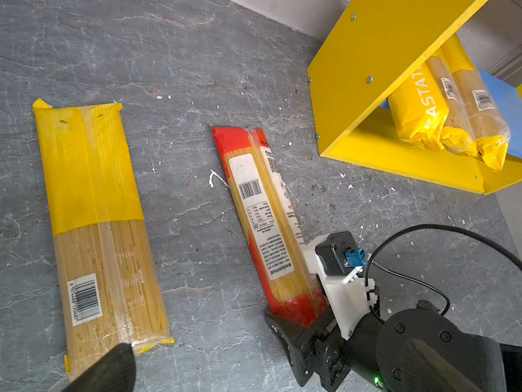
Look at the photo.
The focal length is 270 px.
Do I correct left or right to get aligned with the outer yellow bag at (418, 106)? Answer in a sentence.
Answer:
To center on the outer yellow bag at (418, 106), the arm must translate right.
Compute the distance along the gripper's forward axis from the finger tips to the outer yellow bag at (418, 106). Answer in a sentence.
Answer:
The forward distance from the fingertips along the gripper's axis to the outer yellow bag at (418, 106) is 293 mm.
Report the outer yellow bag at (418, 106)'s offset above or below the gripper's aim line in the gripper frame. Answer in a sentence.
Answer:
The up/down offset of the outer yellow bag at (418, 106) from the tool axis, in gripper coordinates, is 35 mm up.
